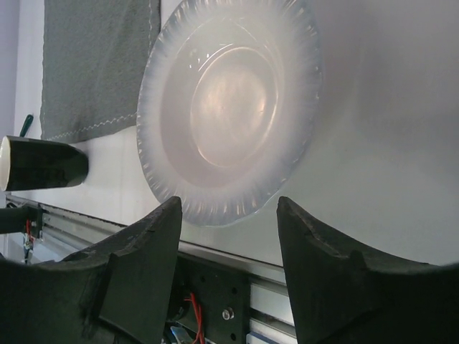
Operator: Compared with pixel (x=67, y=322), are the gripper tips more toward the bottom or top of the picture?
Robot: top
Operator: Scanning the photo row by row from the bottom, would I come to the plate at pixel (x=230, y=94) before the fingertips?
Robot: no
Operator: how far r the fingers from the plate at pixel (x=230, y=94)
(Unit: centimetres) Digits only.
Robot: 13.9
